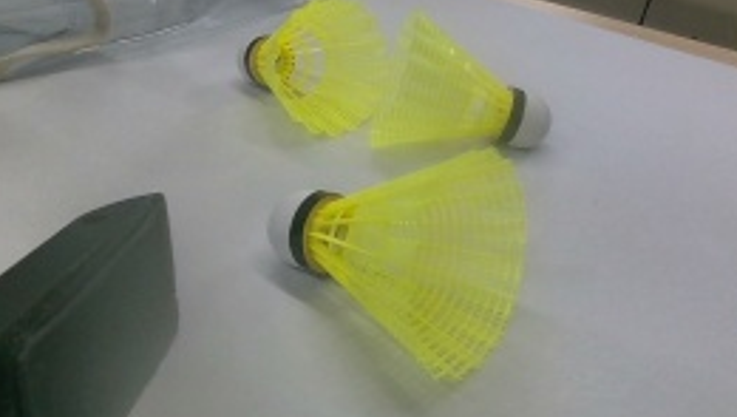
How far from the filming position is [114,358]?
0.077 m

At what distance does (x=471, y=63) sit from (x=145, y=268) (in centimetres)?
21.5

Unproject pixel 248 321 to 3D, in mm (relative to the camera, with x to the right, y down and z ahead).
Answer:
(-37, 35, 194)

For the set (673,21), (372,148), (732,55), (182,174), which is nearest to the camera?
(182,174)

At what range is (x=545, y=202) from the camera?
0.252 metres

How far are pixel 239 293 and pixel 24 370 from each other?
145mm

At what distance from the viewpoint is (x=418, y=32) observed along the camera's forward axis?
10.31 inches

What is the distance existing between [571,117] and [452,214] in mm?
159

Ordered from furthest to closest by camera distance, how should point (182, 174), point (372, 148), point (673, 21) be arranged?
point (673, 21) > point (372, 148) > point (182, 174)

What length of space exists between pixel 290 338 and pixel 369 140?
12.4 cm

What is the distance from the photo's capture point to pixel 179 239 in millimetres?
226

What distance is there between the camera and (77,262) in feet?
0.239

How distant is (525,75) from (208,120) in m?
0.186

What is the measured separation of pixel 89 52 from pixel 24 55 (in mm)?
39

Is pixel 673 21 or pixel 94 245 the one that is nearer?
pixel 94 245

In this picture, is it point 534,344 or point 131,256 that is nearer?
point 131,256

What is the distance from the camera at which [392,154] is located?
0.920ft

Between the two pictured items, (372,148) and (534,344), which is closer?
(534,344)

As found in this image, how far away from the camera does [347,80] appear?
313 millimetres

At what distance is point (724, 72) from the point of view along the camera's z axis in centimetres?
37.8

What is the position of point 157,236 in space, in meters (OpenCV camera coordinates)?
(-0.029, 0.004, 0.087)

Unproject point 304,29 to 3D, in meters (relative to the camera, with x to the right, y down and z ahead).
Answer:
(-0.031, -0.087, 0.297)

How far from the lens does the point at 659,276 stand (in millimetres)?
216
